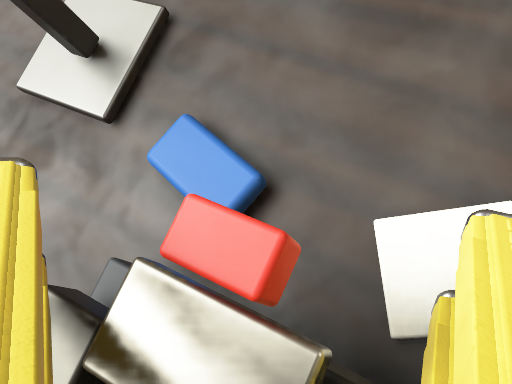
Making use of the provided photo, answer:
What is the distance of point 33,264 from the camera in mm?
93

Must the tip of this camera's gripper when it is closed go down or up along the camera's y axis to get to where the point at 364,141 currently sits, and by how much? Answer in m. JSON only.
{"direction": "up", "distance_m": 0.038}

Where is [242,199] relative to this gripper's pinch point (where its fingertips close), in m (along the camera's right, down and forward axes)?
(-0.004, -0.013, 0.054)

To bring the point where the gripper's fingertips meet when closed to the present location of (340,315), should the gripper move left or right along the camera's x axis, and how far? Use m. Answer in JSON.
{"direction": "right", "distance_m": 0.034}

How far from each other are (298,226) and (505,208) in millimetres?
79

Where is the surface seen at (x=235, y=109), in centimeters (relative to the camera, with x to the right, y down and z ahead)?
(-1.0, -4.0, 22.8)

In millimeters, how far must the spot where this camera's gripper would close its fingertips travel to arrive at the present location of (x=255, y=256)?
35

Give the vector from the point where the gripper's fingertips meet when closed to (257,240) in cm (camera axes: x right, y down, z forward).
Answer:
(0.2, -0.5, -3.4)

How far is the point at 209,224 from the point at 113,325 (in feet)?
0.148

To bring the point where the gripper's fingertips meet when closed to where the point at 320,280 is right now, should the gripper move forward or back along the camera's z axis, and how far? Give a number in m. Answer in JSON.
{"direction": "forward", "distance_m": 0.045}

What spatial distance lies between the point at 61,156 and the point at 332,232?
15.1cm

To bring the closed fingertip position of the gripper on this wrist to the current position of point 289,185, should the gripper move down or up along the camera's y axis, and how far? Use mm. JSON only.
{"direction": "up", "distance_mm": 19}

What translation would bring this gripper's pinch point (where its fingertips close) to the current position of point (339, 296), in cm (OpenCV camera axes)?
(3.4, 2.5, 4.0)

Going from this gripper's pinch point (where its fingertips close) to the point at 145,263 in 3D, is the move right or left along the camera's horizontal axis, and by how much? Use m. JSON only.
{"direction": "left", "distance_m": 0.030}

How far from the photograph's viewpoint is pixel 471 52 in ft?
0.656

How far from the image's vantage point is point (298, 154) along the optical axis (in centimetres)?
21.0

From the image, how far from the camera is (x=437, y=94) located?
0.199 meters

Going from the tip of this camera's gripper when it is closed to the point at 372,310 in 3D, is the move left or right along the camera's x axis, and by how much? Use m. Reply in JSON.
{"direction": "right", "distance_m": 0.046}

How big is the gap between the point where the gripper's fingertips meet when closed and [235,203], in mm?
56

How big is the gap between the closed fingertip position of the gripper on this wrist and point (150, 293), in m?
0.033
